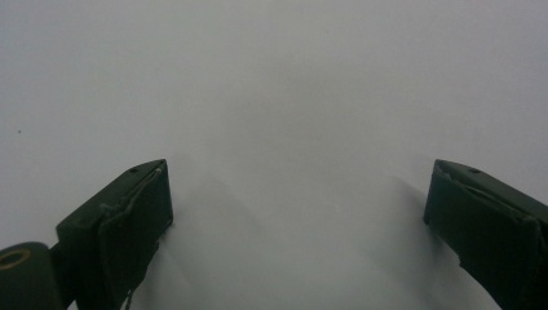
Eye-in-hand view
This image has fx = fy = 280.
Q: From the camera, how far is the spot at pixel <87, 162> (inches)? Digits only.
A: 4.4
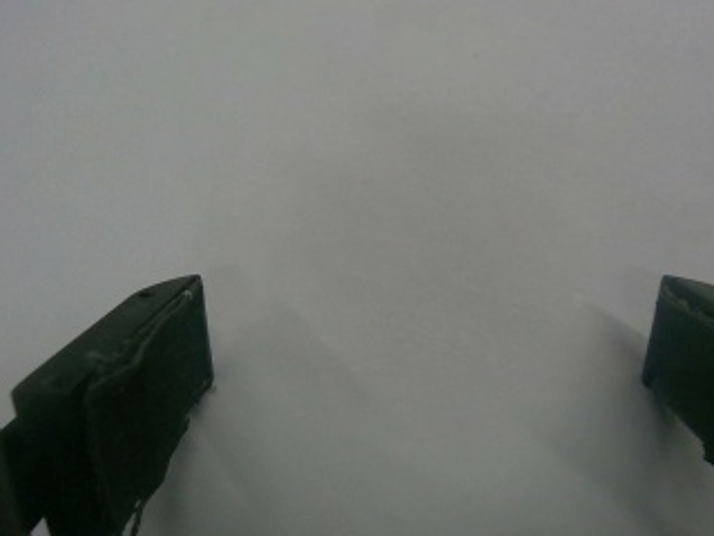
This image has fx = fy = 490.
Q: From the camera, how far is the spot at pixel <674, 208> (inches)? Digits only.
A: 4.5
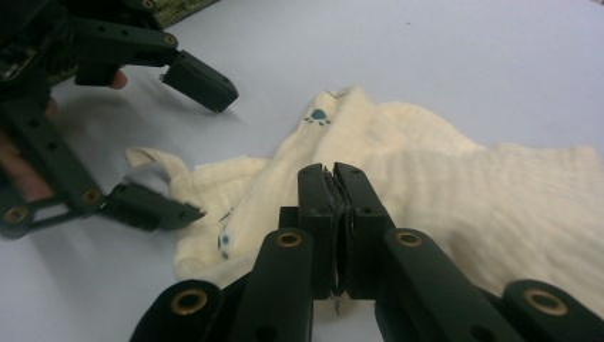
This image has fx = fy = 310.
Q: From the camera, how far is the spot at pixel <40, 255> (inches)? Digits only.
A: 6.3
